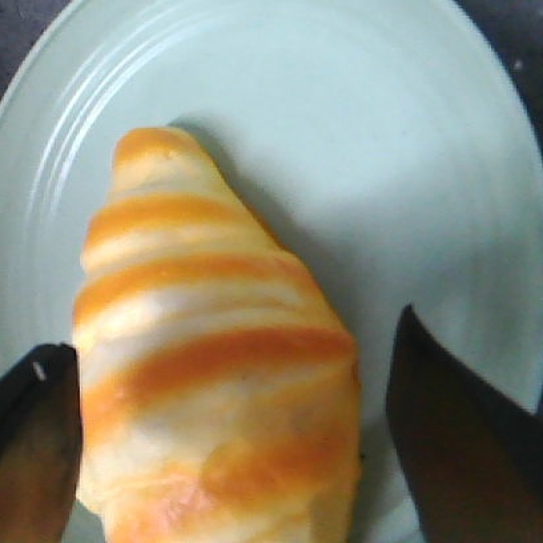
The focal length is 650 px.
Prompt: How much do the fingers need to go left or right to get in line with the plate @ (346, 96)? Answer in a sentence.
Response: The side-to-side move that centers the gripper on the plate is 34 mm to the right.

Prompt: How much do the fingers need to go left or right to get in line with the bread? Answer in a sentence.
Response: The side-to-side move that centers the gripper on the bread is 3 mm to the left.

Prompt: To center the gripper's aim on the plate, which vertical direction in the camera picture? Answer in a sentence.
Response: To face the plate head-on, the arm should shift in its camera frame up.

Prompt: Along the line the hand is pointing, how far ahead of the fingertips does the plate lie? Answer in a sentence.
Response: Moving straight along its axis, the tool tip reaches the level of the plate after 89 mm.

Prompt: How far must you still advance to be level with the bread? Answer in a sentence.
Response: The remaining forward travel before the fingers are even with the bread is 17 mm.

